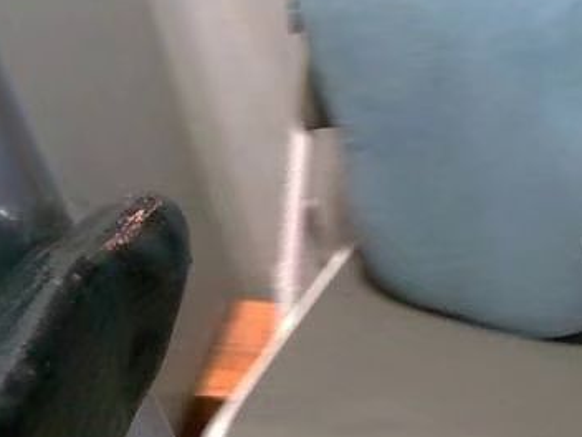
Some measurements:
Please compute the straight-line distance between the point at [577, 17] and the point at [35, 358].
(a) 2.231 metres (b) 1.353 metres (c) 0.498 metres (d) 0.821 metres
c
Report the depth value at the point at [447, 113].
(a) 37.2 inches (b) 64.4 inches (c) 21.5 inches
c
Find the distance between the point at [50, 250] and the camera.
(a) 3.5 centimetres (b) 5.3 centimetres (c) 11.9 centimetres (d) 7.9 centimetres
d
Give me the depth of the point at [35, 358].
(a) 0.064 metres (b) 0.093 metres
a
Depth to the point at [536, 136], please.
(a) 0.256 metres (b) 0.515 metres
b
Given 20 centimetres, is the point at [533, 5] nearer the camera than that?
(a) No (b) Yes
a
